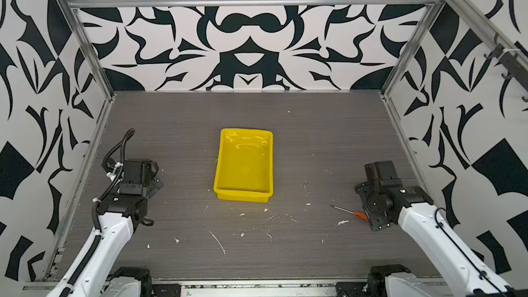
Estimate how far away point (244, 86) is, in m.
1.257
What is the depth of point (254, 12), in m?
1.010
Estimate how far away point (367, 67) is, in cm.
120.0
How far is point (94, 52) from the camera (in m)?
1.122
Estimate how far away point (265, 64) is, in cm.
117.9
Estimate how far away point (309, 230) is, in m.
0.876
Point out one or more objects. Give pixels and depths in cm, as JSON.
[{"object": "aluminium corner frame post", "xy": [88, 50], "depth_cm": 109.4}, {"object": "aluminium right corner post", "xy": [427, 19], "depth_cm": 99.6}]
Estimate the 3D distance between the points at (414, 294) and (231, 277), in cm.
43.2
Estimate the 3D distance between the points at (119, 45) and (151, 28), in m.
0.155
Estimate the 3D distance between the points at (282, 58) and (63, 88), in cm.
79.2
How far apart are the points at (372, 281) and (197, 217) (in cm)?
49.5
